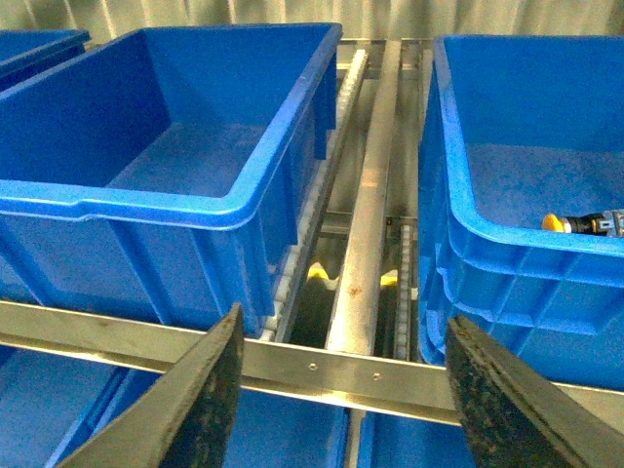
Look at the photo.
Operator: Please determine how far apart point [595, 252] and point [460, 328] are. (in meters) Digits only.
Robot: 0.169
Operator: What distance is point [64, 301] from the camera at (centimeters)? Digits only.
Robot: 38.8
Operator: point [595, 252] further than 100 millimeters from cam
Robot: yep
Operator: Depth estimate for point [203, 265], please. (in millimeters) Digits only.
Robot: 289
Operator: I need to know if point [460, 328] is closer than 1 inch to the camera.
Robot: nope
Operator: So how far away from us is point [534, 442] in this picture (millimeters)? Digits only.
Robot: 68
